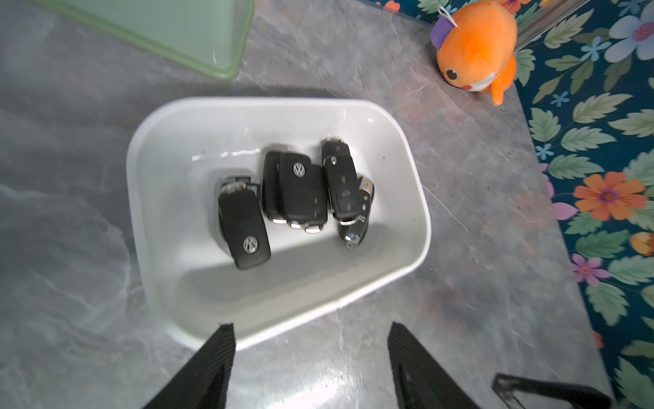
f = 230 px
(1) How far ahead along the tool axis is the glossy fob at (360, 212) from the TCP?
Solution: ~6.3in
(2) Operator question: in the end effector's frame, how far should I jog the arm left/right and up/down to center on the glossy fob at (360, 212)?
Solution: Right: 1.9in; down: 1.2in
